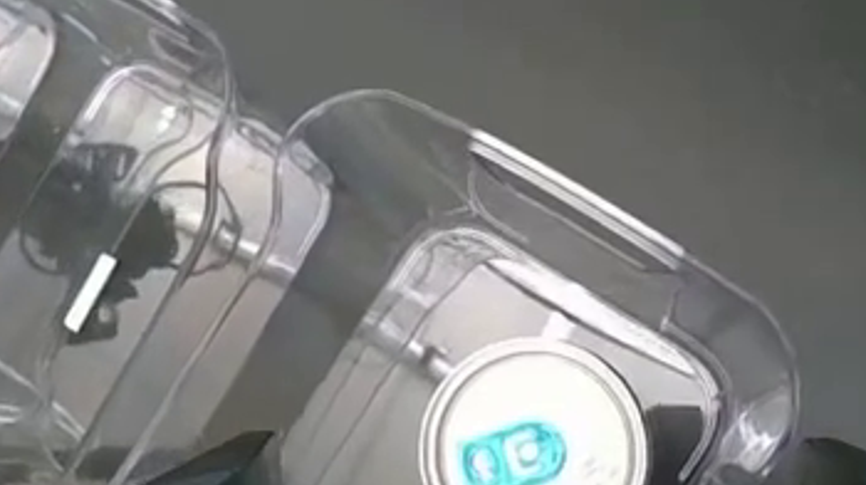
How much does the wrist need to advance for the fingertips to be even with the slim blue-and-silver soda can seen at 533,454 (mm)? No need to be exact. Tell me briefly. Still 64mm.
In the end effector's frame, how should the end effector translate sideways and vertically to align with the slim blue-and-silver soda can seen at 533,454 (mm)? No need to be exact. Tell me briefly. It's 4mm right and 36mm down in the gripper's frame.
